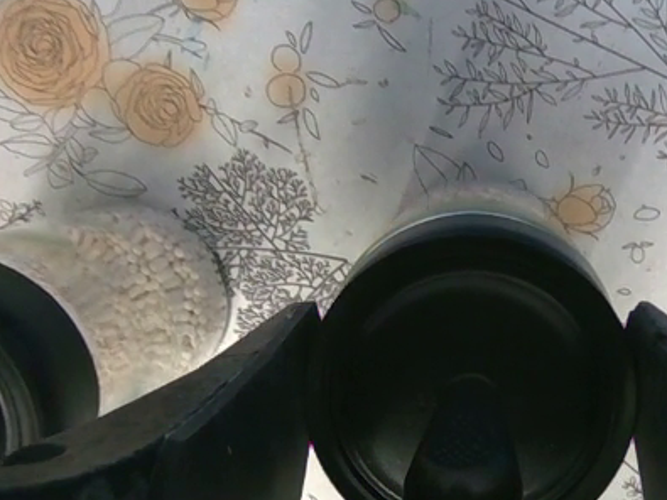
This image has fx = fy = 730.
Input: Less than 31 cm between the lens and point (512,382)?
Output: Yep.
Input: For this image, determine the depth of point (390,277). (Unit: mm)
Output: I'd estimate 131 mm.
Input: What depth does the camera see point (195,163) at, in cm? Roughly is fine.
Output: 26 cm.
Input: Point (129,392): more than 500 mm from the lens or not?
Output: Nope.
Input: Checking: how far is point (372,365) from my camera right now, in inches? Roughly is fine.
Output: Roughly 5 in from the viewpoint.
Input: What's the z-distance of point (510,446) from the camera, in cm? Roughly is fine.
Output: It's about 10 cm away.
